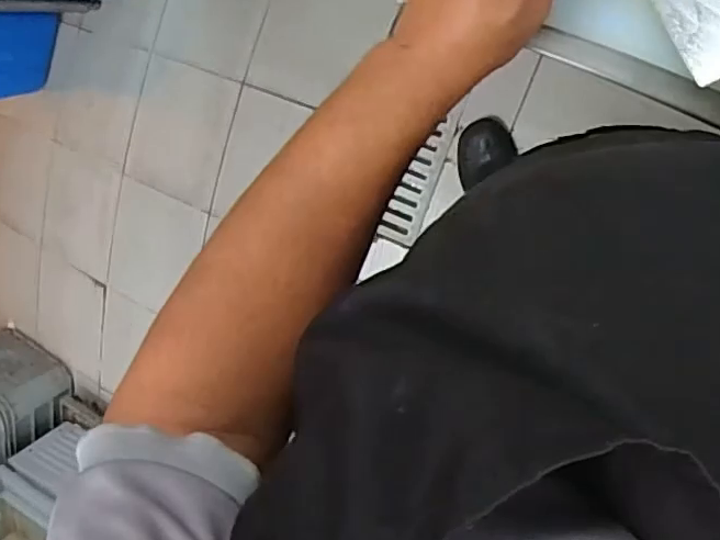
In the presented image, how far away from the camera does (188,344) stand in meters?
0.312

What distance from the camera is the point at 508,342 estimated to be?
0.676ft

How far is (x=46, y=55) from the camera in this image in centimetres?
149.2

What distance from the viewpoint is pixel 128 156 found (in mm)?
1503

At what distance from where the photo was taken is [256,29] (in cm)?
133.2

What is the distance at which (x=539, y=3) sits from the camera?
34.1cm

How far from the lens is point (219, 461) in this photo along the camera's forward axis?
27.4 centimetres
